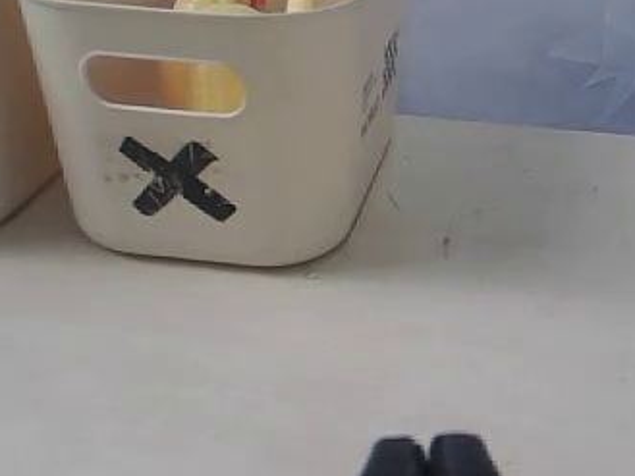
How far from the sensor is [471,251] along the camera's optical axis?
0.523m

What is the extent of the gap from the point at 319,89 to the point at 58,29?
0.122 m

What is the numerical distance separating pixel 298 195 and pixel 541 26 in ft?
1.212

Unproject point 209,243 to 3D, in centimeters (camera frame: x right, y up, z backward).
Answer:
(-5.6, -0.3, -50.8)

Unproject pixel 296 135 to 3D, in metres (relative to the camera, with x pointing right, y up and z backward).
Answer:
(-0.010, 0.050, -0.469)

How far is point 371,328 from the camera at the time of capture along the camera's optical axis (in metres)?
0.465

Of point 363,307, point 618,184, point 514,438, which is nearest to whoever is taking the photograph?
point 514,438

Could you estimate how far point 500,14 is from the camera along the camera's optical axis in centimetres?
77.4

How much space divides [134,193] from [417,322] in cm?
16.0

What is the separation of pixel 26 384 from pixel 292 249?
0.145 m

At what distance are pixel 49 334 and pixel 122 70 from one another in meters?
0.134

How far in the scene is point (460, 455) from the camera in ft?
0.353

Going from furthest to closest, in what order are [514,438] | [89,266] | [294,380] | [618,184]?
[618,184]
[89,266]
[294,380]
[514,438]

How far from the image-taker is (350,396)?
16.59 inches

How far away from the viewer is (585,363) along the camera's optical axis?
1.418 ft

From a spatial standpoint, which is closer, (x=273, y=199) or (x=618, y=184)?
(x=273, y=199)

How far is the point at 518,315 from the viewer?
1.536ft

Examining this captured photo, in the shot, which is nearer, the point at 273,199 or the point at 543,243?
the point at 273,199

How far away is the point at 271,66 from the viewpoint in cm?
44.4

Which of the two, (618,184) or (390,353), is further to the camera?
(618,184)

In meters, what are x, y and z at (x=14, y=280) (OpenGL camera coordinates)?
(-0.155, -0.022, -0.516)

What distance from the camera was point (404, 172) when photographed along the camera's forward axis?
61.1cm

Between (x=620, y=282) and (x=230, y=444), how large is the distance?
0.224 m
